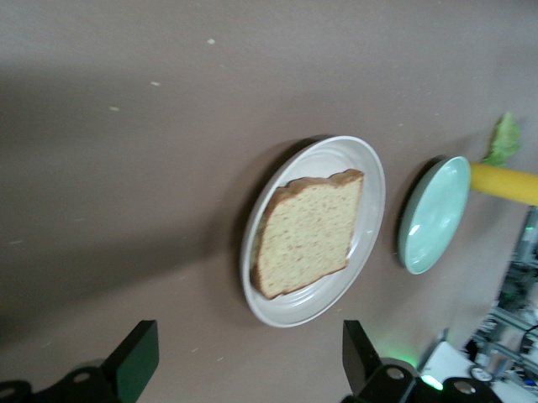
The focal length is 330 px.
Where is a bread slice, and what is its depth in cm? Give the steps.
Position in the image: (307, 226)
Opposite edges: (293, 291), (315, 178)
Size in the image = sqrt((315 - 293)^2 + (291 - 178)^2) = 115 px
Physical size ≈ 11.3 cm
Distance = focal length * physical size / size in the image = 330 * 11.3 / 115 = 32.4 cm
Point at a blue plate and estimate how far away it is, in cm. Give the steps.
Position in the image: (438, 201)
Opposite edges: (408, 269), (458, 156)
Size in the image = sqrt((458 - 408)^2 + (269 - 156)^2) = 124 px
Physical size ≈ 18.8 cm
Distance = focal length * physical size / size in the image = 330 * 18.8 / 124 = 50.0 cm
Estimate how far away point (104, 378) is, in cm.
10.4
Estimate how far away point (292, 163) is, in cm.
25.4
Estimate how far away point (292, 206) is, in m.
0.277
